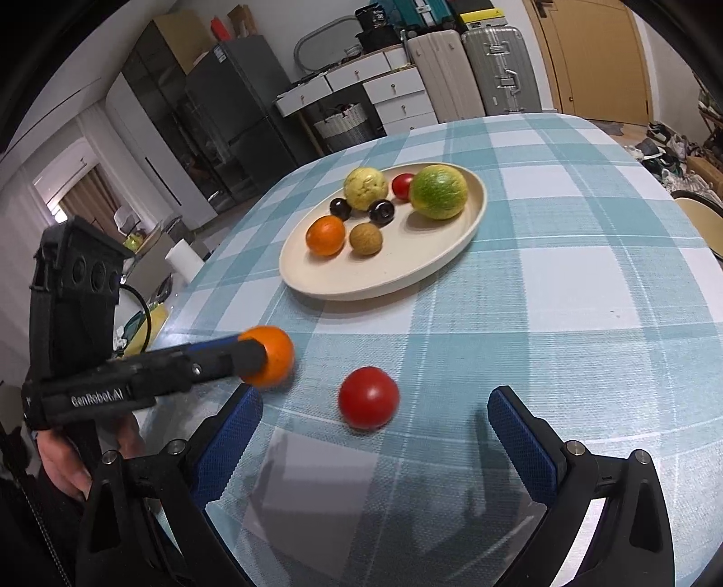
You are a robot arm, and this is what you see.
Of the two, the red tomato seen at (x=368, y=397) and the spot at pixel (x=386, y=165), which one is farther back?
spot at pixel (x=386, y=165)
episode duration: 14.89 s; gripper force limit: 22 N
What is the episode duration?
14.89 s
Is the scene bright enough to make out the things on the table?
Yes, the table is well lit and the things on it are easy to make out.
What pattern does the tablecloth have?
The tablecloth has a checked pattern of blue-green and white.
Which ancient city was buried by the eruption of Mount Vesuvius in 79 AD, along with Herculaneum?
Pompeii
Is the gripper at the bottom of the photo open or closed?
The gripper is open, with its two jaws spread wide apart.
